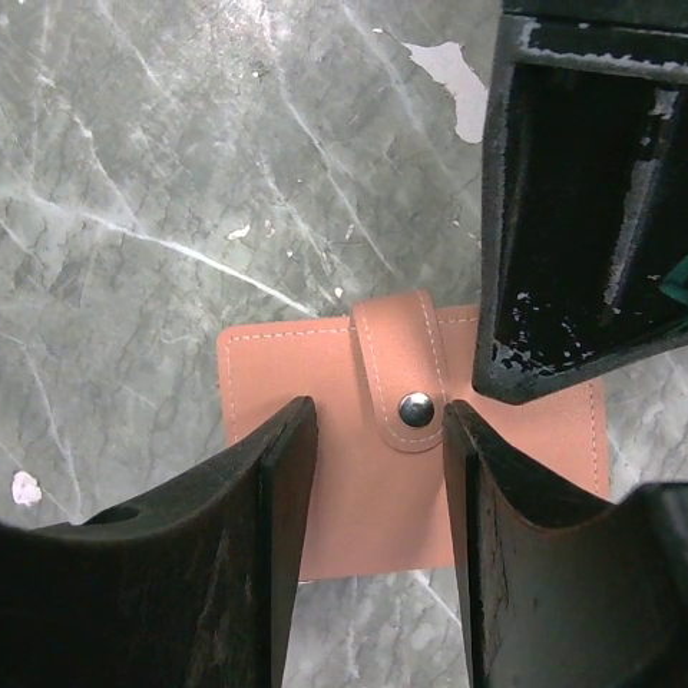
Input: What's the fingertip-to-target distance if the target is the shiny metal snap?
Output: Something like 8 mm.
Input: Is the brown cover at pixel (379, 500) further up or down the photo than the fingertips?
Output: The brown cover at pixel (379, 500) is further down in the photo.
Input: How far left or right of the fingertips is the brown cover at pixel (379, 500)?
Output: Probably 3 mm to the left.
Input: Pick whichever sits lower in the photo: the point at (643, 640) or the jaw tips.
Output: In the photo, the point at (643, 640) appears lower than the jaw tips.
